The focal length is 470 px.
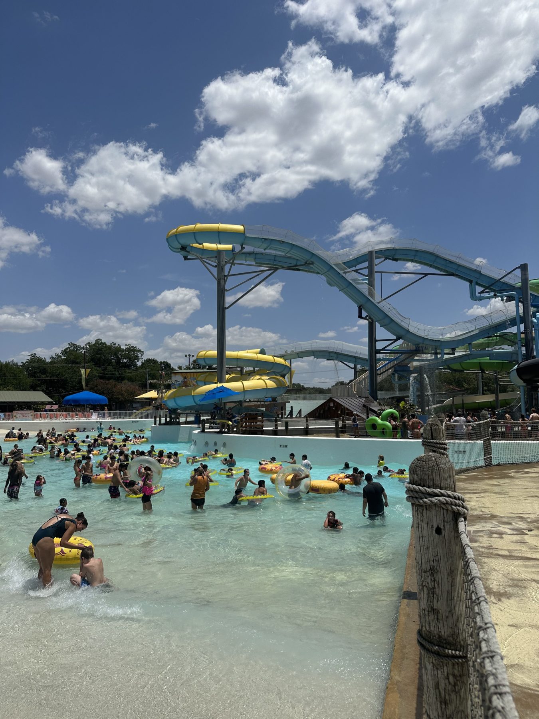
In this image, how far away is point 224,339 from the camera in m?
25.4

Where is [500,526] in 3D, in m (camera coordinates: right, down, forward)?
(3.33, 2.40, 6.70)

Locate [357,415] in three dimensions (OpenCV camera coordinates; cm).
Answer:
(446, 282, 2355)

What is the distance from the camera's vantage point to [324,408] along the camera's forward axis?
2595cm

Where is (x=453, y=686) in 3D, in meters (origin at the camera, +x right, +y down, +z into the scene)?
(0.90, 1.59, 2.26)

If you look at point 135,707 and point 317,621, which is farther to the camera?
point 317,621

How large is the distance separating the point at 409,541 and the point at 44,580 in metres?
5.60

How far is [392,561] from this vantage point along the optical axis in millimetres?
7340

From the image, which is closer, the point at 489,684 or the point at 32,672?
the point at 489,684

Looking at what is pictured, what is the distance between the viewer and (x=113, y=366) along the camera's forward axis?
7169 centimetres

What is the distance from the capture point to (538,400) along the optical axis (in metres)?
20.8

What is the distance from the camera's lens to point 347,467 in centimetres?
1467

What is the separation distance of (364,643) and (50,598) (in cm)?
424

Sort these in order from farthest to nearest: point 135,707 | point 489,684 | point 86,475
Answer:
1. point 86,475
2. point 135,707
3. point 489,684

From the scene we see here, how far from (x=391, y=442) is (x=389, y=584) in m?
10.7

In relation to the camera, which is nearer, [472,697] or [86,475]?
[472,697]

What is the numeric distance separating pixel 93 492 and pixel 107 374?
5914 centimetres

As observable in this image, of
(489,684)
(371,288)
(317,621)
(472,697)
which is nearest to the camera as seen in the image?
(489,684)

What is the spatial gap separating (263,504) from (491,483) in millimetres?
5455

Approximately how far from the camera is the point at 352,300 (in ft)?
85.5

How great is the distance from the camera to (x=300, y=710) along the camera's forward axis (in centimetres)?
372

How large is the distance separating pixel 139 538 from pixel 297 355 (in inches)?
977

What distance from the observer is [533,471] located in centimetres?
1127
